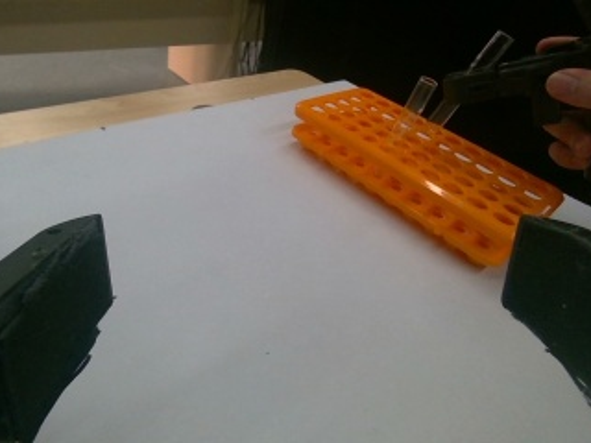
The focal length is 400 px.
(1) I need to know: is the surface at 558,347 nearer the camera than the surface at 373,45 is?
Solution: Yes.
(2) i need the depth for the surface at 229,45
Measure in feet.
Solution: ~5.9 ft.
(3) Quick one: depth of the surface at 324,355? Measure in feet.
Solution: ~0.8 ft.
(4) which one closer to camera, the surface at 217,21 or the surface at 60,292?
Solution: The surface at 60,292.
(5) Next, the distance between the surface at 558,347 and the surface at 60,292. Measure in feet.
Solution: ~0.3 ft.
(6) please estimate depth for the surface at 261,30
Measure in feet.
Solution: ~6.0 ft.
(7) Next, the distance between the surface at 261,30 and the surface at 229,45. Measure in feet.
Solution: ~0.5 ft.
